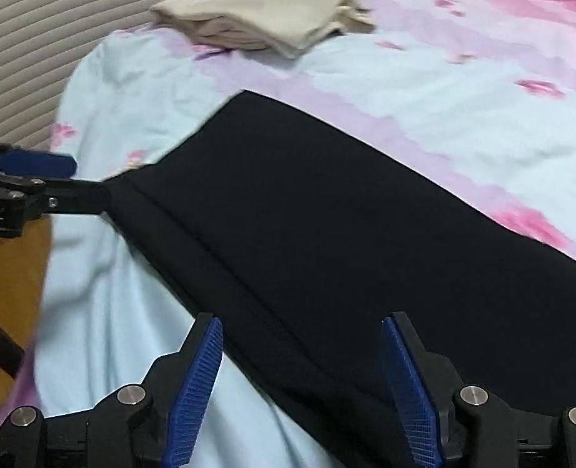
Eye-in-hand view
less depth (the spot at (128, 300) vs the spot at (172, 446)):
The spot at (172, 446).
camera range gap the spot at (534, 106) over the spot at (47, 202):
18.5 centimetres.
lens-to-spot at (21, 17) distance:
75.9 centimetres.
estimated 3D distance, the spot at (47, 202) to the spot at (21, 17):
104.8 centimetres.
estimated depth of the spot at (555, 179):
30.0 centimetres.
distance camera to the spot at (253, 229):
24.9 centimetres.
